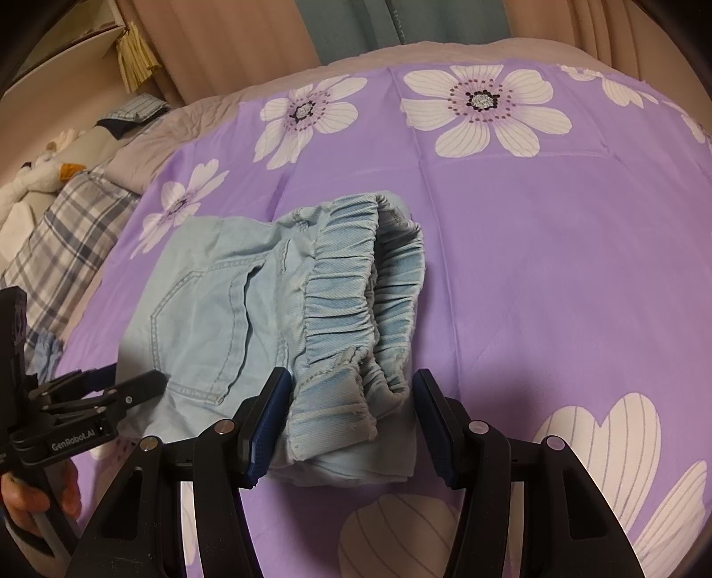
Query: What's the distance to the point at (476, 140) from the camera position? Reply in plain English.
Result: 9.6 inches from the camera.
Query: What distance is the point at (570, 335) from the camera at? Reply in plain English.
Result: 4.4 inches.
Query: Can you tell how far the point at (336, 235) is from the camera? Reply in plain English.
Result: About 4.5 inches.
